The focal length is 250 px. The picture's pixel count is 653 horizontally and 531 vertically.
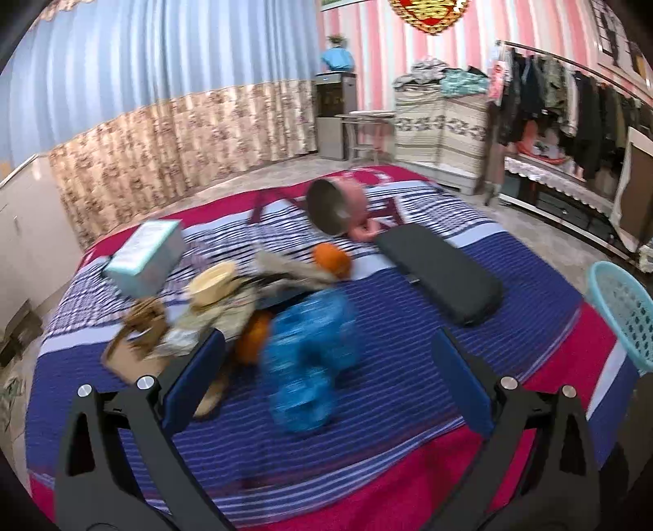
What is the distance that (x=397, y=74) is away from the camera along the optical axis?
1.99m

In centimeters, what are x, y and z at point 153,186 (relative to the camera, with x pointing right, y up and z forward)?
(-151.9, 64.1, 177.6)

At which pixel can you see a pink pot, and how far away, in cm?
[335,206], 31.1 cm

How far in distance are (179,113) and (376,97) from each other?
1.99 meters

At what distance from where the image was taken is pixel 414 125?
1761 millimetres

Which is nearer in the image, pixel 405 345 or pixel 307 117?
pixel 405 345

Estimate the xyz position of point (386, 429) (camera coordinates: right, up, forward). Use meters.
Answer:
(0.040, -0.114, 0.138)

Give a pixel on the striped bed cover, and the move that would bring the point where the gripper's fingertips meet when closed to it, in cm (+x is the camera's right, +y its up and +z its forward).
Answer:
(408, 368), offset (6.5, -5.0, 4.6)

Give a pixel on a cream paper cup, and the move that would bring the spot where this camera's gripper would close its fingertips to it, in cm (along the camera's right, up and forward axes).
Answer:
[214, 282], offset (-10.5, 1.3, 9.1)

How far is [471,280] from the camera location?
230mm

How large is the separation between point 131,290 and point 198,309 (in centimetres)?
11.2

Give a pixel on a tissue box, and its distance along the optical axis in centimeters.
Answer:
(147, 257), 24.0 centimeters

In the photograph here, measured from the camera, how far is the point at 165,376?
2.59 inches

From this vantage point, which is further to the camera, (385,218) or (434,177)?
(434,177)

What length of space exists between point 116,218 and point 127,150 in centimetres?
59.6

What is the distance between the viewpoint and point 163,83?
4.555ft

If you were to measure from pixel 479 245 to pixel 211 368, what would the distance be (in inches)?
13.05

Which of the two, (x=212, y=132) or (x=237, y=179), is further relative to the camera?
(x=237, y=179)

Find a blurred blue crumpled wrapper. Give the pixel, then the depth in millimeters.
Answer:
(310, 360), 156 millimeters

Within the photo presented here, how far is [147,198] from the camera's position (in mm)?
1767

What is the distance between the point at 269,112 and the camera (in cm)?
229.9

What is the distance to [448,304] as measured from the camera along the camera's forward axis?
0.699 ft

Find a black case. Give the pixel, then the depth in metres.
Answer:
[441, 272], 0.244 metres
